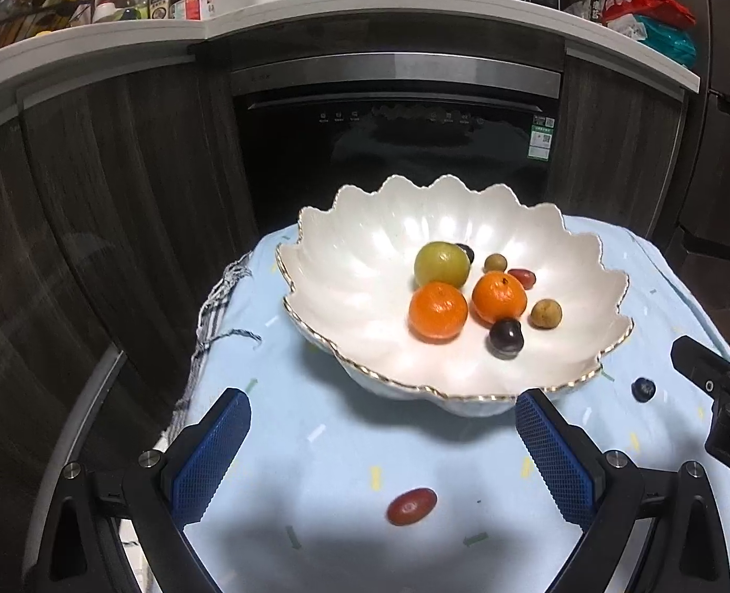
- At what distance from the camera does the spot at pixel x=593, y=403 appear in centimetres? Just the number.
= 19.0
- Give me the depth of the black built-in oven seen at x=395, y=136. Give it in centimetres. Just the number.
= 51.0
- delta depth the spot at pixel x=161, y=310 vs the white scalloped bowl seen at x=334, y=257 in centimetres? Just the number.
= 13.4
